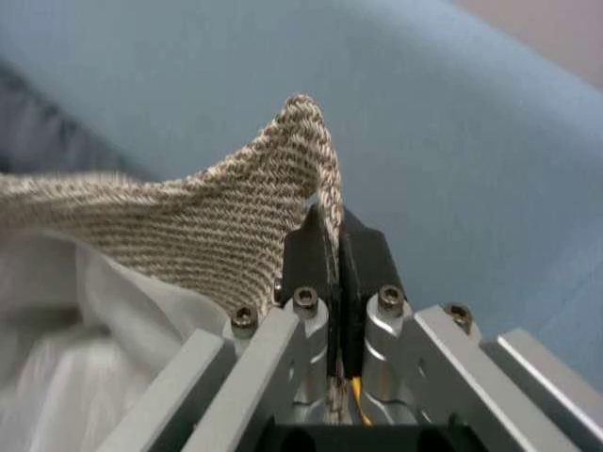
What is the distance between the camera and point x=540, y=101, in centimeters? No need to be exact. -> The range from the camera to point x=540, y=101 is 36 cm.
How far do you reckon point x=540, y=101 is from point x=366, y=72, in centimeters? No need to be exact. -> A string stretched from point x=540, y=101 to point x=366, y=72 would measure 21 cm.
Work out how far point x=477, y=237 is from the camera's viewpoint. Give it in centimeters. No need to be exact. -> Seen from the camera, point x=477, y=237 lies at a depth of 43 cm.
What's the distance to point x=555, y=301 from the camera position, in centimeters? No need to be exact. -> Seen from the camera, point x=555, y=301 lies at a depth of 42 cm.
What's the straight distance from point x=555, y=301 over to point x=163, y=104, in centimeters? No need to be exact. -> The actual distance between point x=555, y=301 and point x=163, y=104 is close to 64 cm.
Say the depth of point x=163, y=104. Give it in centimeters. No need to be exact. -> The scene depth at point x=163, y=104 is 53 cm.
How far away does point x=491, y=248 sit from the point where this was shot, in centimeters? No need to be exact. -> The distance from the camera to point x=491, y=248 is 42 cm.
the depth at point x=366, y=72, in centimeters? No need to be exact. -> By my estimate, point x=366, y=72 is 40 cm from the camera.
